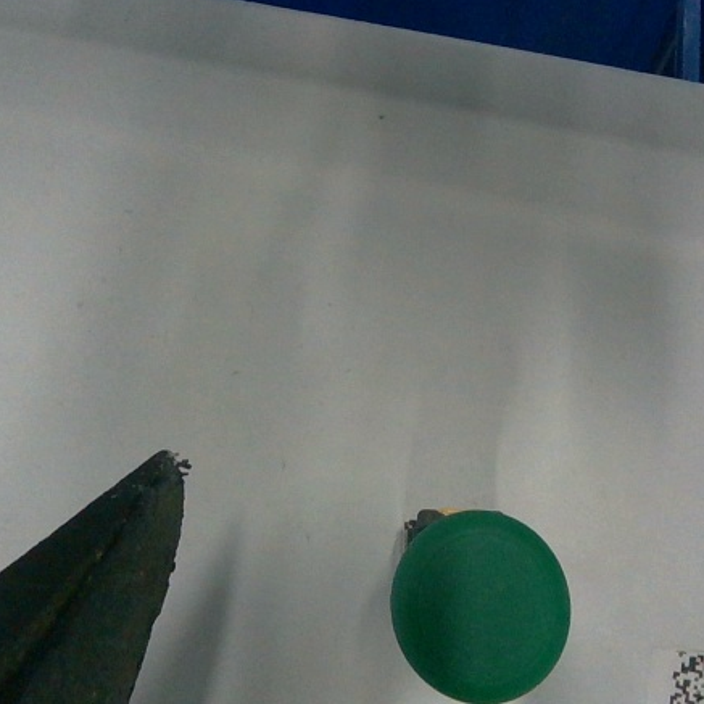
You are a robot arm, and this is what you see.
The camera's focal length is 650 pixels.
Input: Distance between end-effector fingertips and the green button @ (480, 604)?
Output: approx 48 millimetres
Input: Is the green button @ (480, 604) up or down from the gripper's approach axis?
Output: down
